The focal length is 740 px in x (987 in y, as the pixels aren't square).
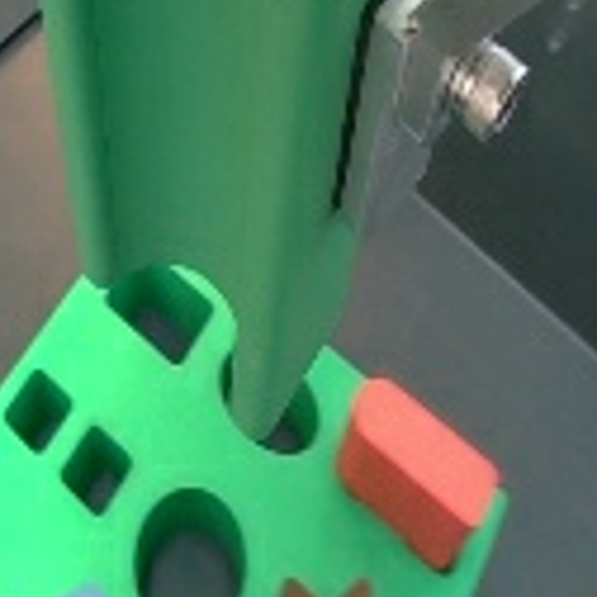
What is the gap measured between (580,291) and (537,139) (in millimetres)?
76

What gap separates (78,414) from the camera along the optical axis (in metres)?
0.370

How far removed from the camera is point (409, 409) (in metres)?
0.336

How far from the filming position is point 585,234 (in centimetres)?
44.7

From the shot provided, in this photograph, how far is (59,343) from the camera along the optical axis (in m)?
0.383

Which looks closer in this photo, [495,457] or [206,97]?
[206,97]

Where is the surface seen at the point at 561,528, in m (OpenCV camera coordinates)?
(0.142, 0.093, 0.432)

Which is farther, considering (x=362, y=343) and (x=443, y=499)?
(x=362, y=343)

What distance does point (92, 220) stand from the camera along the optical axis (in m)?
0.175

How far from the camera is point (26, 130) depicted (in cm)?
49.1

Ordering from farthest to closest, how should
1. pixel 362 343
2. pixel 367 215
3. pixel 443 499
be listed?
pixel 362 343, pixel 443 499, pixel 367 215

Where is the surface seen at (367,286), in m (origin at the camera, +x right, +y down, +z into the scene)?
(0.042, -0.007, 0.474)

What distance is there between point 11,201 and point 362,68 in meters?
0.400

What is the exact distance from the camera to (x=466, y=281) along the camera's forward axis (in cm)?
48.5

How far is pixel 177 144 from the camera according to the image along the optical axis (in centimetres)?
16.1

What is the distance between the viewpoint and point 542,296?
18.93 inches

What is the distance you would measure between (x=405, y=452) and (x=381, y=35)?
0.231 m

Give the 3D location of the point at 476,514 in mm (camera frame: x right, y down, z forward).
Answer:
(72, 66, 322)

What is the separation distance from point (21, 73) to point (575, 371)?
39.8cm

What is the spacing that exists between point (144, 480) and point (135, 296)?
98mm

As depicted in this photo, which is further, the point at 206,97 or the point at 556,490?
the point at 556,490

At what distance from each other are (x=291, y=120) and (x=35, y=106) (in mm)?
433

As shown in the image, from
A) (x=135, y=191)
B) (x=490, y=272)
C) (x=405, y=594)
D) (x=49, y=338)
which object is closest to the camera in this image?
(x=135, y=191)
